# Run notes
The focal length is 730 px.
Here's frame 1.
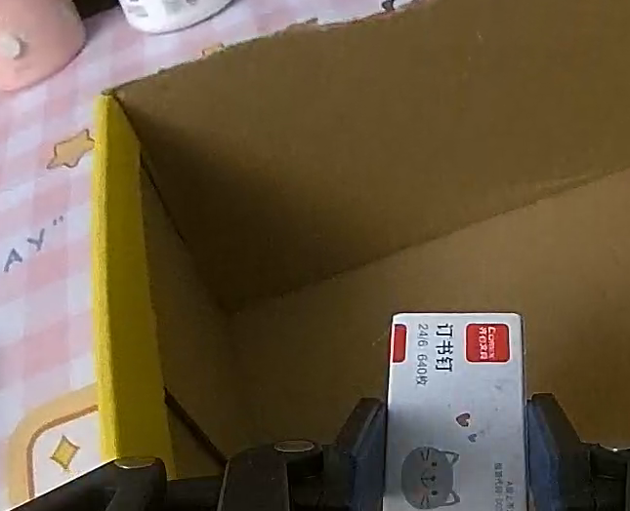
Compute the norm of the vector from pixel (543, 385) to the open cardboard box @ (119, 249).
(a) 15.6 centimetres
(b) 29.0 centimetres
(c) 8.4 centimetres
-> (a)
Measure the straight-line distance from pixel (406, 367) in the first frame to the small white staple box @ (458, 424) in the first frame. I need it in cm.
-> 1.7 centimetres.
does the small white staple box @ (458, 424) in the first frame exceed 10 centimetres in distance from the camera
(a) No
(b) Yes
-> (b)
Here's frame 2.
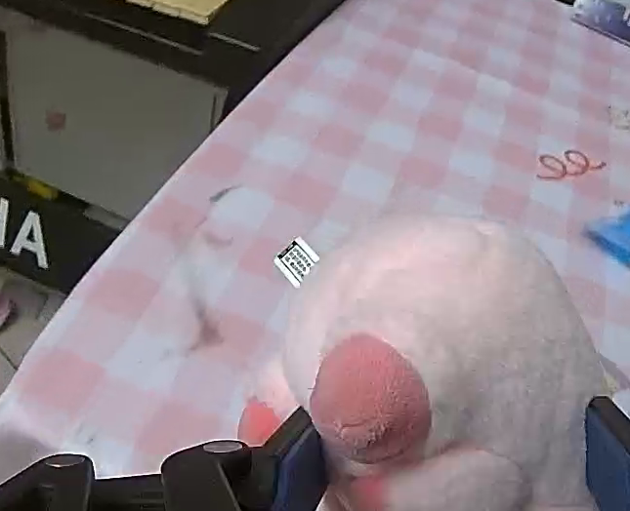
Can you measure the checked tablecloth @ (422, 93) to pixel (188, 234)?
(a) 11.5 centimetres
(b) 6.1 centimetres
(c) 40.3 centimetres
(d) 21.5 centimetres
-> (d)
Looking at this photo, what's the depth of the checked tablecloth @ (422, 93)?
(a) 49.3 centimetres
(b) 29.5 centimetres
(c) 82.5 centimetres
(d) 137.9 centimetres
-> (a)
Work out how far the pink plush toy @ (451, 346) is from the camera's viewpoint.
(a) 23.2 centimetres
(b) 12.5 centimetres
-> (b)
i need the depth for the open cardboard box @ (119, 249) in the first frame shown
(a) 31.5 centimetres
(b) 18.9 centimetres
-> (b)
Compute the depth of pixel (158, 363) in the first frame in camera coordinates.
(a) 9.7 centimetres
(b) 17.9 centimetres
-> (b)
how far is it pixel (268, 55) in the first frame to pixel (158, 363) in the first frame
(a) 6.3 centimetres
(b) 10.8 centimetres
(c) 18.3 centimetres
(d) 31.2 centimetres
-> (b)
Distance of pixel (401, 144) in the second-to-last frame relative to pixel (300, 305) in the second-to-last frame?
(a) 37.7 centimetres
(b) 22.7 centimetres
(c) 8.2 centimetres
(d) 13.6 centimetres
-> (c)
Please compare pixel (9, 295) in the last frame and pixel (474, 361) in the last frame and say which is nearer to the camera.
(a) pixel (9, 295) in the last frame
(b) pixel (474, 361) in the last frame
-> (b)
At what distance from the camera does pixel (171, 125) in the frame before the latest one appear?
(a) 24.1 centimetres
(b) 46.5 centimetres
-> (a)
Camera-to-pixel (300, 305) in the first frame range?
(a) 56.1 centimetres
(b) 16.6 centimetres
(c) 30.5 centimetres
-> (c)
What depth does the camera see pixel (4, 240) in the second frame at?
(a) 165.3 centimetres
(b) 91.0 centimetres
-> (b)
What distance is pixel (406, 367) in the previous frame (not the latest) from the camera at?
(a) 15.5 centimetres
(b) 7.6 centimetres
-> (a)
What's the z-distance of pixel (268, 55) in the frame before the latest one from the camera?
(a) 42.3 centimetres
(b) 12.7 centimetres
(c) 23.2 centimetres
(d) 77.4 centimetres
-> (c)
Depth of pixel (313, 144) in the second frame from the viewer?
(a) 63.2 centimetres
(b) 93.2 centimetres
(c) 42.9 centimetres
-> (c)
